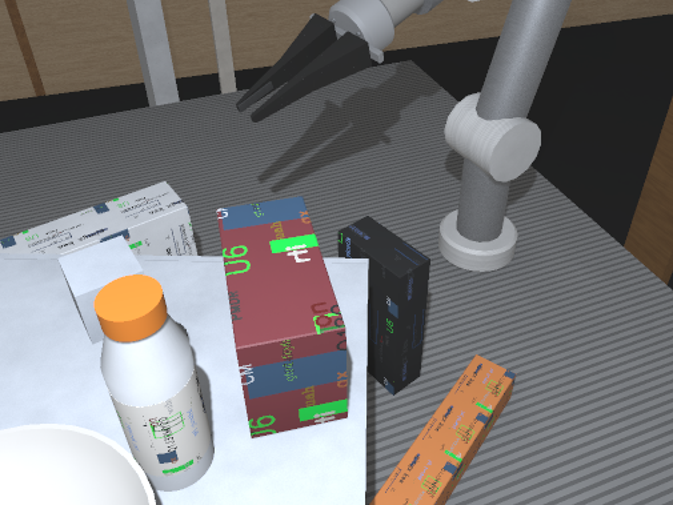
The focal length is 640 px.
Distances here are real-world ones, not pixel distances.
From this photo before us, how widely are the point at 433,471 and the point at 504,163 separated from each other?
340 millimetres

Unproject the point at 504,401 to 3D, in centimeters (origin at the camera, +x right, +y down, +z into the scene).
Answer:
(16.8, 14.8, 65.0)

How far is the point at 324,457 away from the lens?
37.1 centimetres

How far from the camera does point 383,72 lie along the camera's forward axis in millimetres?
1270

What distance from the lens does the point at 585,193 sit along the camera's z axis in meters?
2.36

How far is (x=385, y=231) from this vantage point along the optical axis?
0.62m

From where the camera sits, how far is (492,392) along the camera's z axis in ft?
2.07

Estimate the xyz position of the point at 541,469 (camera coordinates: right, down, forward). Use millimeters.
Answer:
(192, 202, 612)

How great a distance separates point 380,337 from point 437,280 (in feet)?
0.62

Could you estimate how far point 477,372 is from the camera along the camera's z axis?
649 mm

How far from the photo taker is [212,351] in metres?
0.43

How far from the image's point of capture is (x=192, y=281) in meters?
0.48

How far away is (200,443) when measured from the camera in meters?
0.35

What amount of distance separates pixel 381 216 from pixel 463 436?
15.24 inches

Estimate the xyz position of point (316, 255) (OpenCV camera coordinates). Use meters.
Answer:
(-0.012, 0.001, 0.383)

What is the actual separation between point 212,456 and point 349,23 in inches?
15.47

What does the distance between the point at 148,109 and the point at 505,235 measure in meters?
0.71
